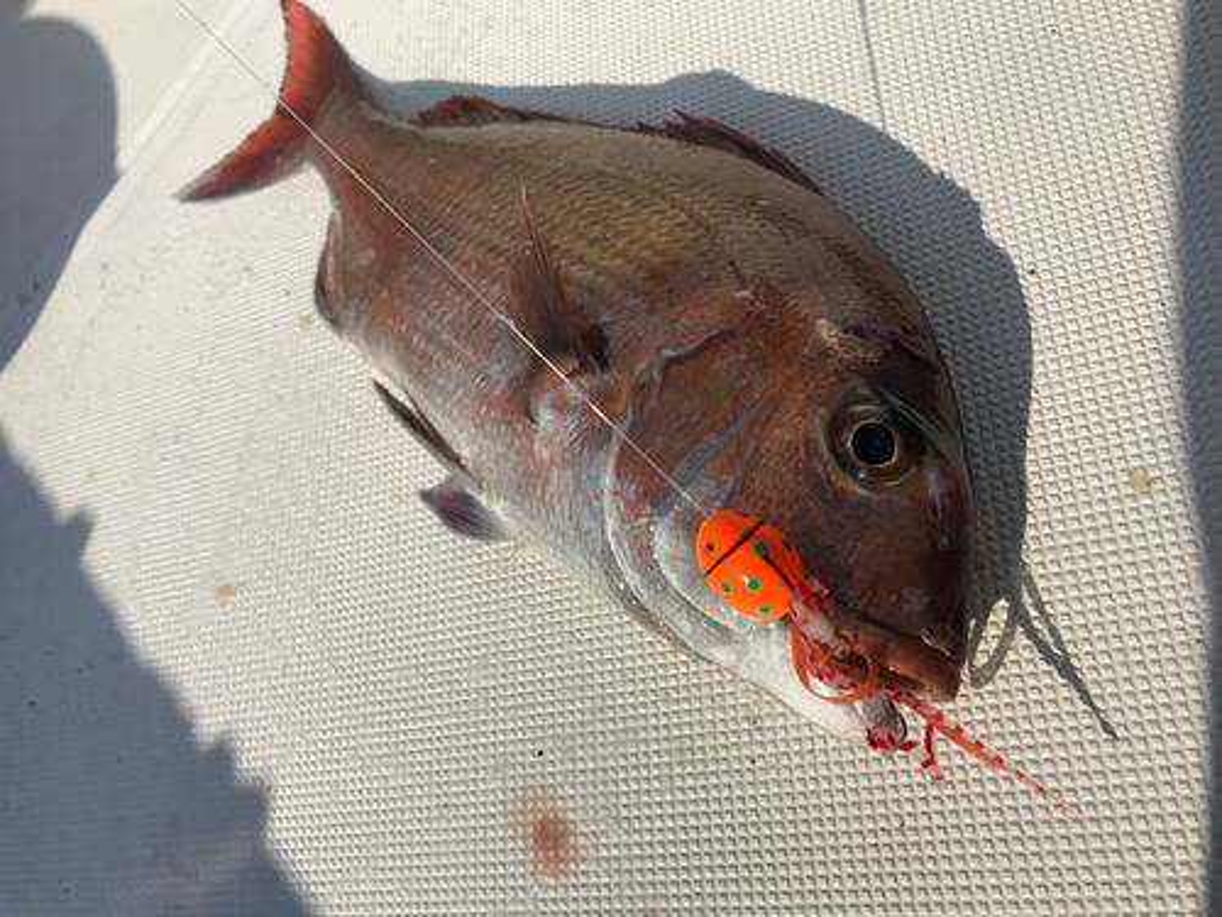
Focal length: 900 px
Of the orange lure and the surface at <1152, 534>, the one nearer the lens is the orange lure.
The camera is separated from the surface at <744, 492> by 25 cm.
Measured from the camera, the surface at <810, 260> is 29 cm away.
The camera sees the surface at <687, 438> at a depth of 26 cm.
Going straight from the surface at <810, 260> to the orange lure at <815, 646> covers 12 cm.
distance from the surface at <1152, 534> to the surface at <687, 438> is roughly 17 cm
